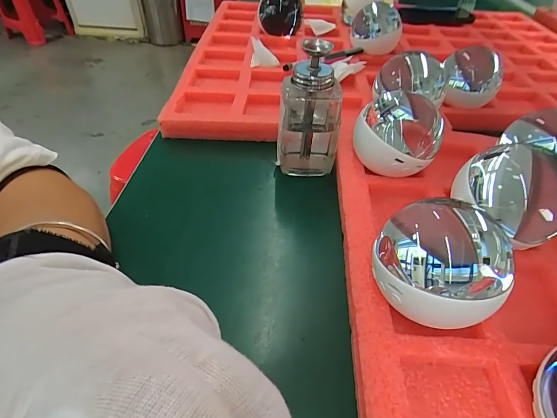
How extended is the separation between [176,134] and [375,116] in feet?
0.73

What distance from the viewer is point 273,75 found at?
1.554ft

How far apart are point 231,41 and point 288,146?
0.34m

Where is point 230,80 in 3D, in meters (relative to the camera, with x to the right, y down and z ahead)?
(-0.067, -0.180, 0.475)

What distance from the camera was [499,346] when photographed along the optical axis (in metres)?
0.20

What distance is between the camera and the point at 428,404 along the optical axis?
0.620 feet

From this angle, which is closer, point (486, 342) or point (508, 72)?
point (486, 342)

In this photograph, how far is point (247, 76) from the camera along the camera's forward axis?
1.559ft

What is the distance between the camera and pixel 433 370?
20.2 centimetres

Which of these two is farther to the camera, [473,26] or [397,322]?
[473,26]

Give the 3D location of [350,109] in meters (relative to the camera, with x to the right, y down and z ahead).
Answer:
(0.093, -0.129, 0.437)

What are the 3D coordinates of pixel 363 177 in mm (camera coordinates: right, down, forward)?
(79, -29, 313)

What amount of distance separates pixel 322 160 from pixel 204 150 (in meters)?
0.14

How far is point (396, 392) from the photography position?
179 mm

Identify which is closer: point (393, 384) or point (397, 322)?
point (393, 384)

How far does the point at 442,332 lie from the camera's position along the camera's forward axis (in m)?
0.20

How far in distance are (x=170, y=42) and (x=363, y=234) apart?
8.931ft

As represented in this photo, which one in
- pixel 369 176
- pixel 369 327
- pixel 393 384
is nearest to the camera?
pixel 393 384

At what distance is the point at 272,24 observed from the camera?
599mm

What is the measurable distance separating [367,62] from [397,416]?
1.586ft

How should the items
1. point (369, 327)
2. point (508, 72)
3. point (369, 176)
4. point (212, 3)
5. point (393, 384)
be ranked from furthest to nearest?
1. point (212, 3)
2. point (508, 72)
3. point (369, 176)
4. point (369, 327)
5. point (393, 384)

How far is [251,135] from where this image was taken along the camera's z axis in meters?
0.39

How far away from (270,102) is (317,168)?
0.13 meters
